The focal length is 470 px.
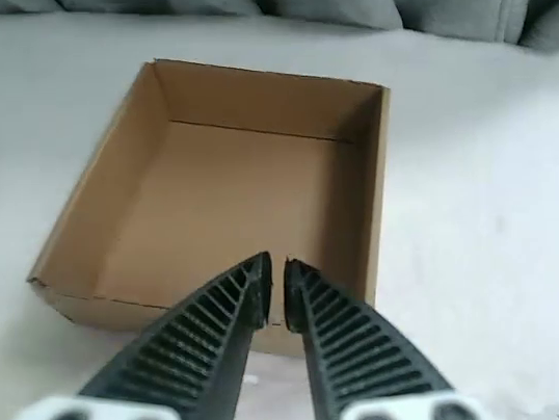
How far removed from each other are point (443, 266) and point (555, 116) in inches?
7.22

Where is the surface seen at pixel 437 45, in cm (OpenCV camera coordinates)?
(14.1, -14.7, 41.2)

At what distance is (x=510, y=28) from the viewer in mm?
388

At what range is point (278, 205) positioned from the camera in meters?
0.318

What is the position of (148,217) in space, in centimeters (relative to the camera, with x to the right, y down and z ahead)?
(-8.6, 0.5, 31.1)

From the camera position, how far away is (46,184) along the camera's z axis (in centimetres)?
31.0

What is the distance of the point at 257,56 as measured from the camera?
0.398 metres

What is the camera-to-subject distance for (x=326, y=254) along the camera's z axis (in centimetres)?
29.6

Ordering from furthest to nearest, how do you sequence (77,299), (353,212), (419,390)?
(353,212)
(77,299)
(419,390)

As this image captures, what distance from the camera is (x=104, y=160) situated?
27.7 centimetres

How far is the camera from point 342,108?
0.324m

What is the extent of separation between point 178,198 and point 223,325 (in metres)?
0.225

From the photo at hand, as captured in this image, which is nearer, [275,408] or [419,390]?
[419,390]

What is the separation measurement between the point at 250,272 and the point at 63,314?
0.556ft

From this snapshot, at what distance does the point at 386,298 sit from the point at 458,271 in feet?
0.174

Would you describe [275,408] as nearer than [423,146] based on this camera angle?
Yes

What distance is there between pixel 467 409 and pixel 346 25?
390mm

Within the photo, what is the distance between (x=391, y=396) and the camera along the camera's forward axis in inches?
3.24

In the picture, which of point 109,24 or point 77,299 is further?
point 109,24

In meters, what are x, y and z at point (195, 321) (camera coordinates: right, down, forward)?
(-0.018, 0.024, 0.104)

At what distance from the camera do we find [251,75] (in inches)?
12.24

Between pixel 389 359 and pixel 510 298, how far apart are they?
222 mm

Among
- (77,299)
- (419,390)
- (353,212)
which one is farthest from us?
(353,212)
